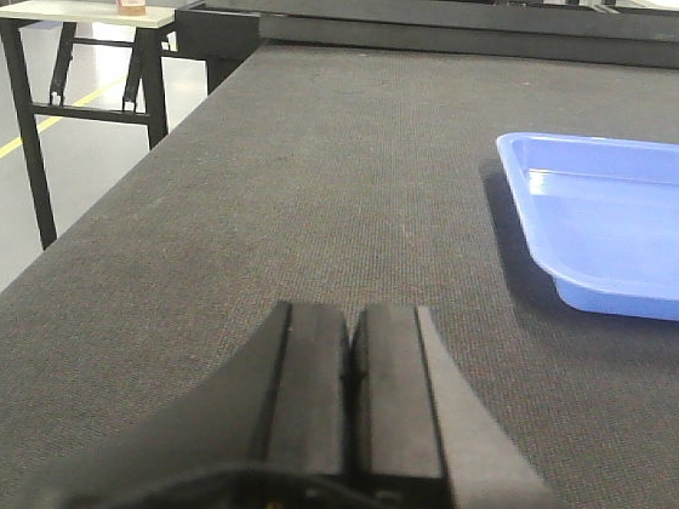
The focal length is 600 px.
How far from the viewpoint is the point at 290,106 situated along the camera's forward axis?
70.1 centimetres

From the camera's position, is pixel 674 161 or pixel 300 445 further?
pixel 674 161

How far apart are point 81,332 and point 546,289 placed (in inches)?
10.71

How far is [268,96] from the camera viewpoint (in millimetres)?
730

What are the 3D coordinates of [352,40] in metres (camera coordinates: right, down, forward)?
(0.021, -0.345, 0.948)

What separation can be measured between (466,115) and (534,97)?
133mm

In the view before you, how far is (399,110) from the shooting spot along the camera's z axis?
0.702 meters

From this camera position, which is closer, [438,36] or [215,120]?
[215,120]

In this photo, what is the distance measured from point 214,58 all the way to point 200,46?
0.033m

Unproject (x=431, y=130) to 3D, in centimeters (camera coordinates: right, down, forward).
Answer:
(10.0, -13.6, 64.9)

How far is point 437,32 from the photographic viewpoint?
93.5 centimetres

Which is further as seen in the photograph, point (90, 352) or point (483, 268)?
point (483, 268)

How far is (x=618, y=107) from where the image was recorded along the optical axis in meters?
0.750

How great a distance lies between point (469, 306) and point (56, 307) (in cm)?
23.7

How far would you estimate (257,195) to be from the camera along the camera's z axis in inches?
18.97

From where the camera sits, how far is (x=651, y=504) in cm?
25.1

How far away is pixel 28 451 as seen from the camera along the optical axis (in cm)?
25.5
